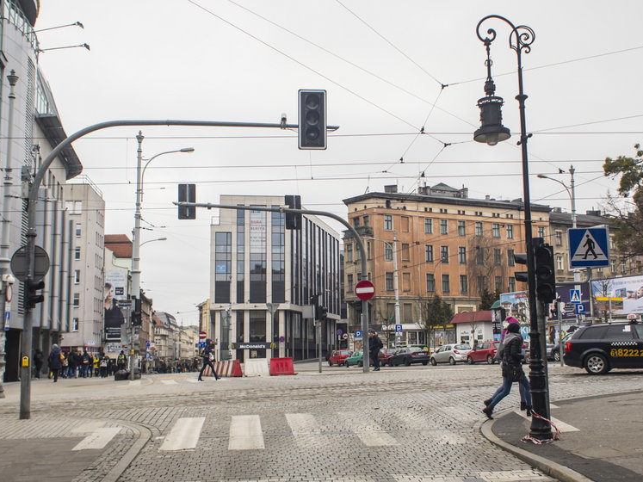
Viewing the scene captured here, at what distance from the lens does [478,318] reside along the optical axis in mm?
70630

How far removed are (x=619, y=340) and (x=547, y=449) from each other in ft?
44.1

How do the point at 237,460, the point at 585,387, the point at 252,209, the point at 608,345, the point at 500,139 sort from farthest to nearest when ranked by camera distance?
the point at 252,209
the point at 608,345
the point at 585,387
the point at 500,139
the point at 237,460

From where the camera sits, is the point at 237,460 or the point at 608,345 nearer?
the point at 237,460

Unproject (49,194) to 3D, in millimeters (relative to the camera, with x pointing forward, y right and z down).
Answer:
(52399, -19110, -3236)

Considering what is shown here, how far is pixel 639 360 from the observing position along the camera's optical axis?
21.7 meters

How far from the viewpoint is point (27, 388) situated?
14568mm

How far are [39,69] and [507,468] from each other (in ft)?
167

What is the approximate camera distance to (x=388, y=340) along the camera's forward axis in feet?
241

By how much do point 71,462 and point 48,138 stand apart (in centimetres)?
5090

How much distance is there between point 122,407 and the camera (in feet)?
54.6

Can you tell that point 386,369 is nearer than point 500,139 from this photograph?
No

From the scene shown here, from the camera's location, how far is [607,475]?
7807 mm

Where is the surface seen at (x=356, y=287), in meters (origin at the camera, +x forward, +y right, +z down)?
(27.87, 1.31, 1.75)

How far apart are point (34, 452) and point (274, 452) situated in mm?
3292

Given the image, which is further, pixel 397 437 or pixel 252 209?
pixel 252 209

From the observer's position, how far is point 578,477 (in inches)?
307

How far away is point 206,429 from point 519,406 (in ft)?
19.9

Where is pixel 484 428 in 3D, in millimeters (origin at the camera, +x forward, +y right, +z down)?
(11726, 2545, 2929)

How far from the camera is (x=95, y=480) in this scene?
843 cm

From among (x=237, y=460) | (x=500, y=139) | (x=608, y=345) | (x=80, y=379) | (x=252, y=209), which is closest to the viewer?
(x=237, y=460)

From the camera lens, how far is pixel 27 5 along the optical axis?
47.2 m

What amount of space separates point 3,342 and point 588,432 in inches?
798
